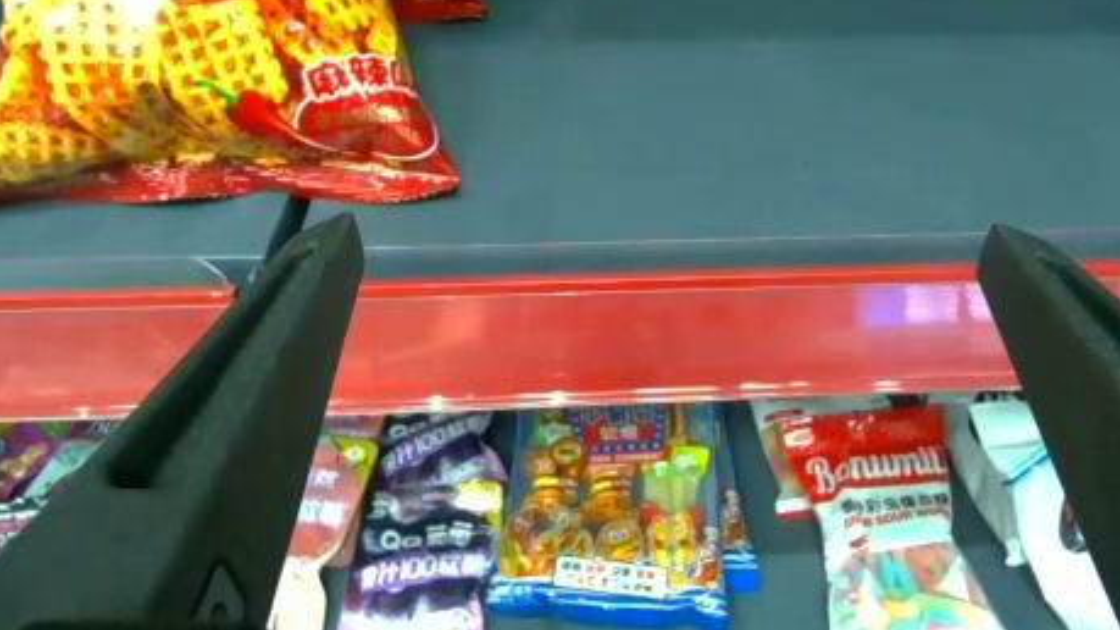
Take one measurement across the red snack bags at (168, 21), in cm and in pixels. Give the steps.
Real span ≈ 16.9 cm
Edges: (1, 21), (450, 21)
Span in the image = 450 − 1 = 449 px
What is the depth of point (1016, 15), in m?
0.352
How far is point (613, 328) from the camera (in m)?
0.233
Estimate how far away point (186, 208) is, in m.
0.255
